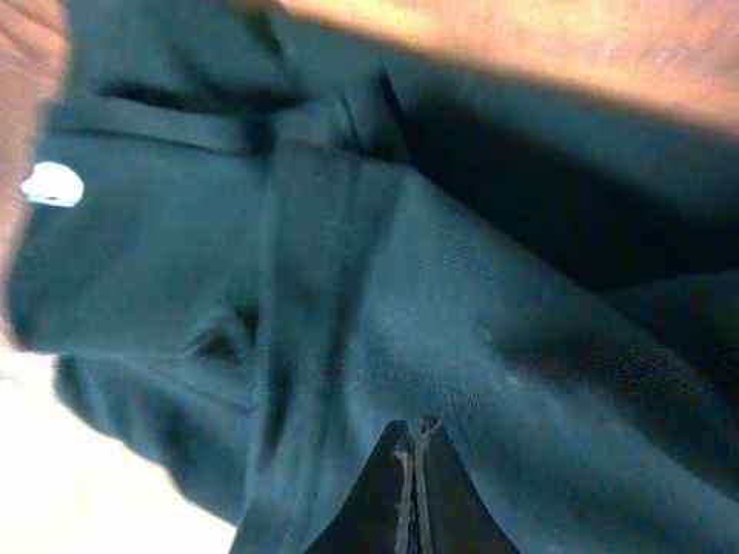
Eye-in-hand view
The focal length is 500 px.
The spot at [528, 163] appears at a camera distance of 14.9 centimeters.
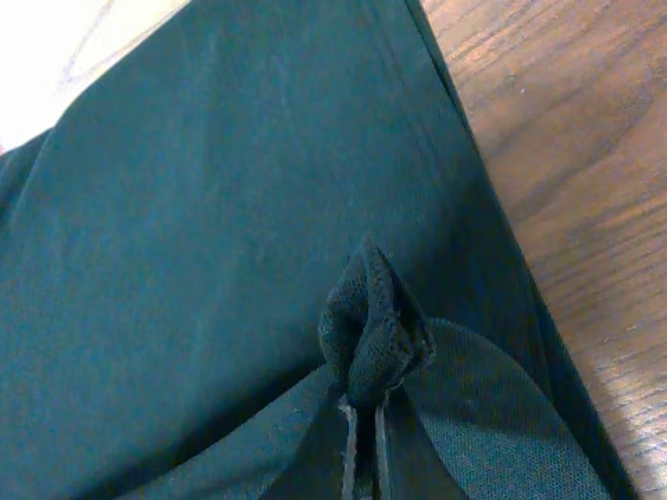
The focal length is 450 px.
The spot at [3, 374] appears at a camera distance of 28.9 centimeters.
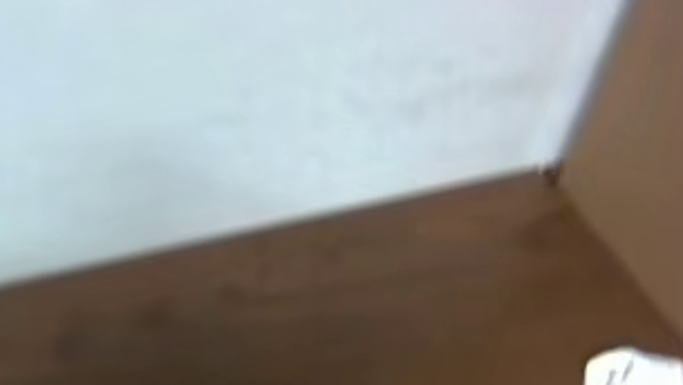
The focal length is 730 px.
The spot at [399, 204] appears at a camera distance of 82.0 centimeters.
